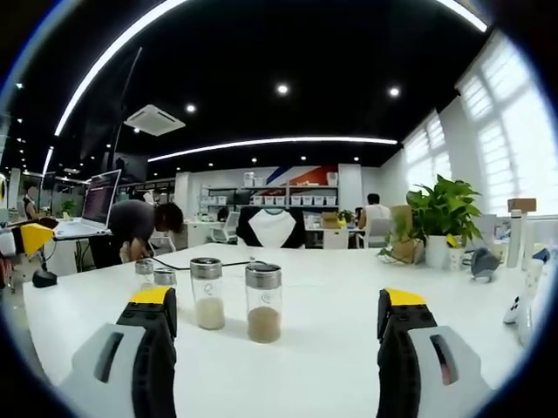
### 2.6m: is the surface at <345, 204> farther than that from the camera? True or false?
true

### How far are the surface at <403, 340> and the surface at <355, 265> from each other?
0.71m

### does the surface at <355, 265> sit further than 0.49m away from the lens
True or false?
true

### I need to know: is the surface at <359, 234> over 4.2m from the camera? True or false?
false

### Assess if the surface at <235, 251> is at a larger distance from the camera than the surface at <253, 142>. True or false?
false

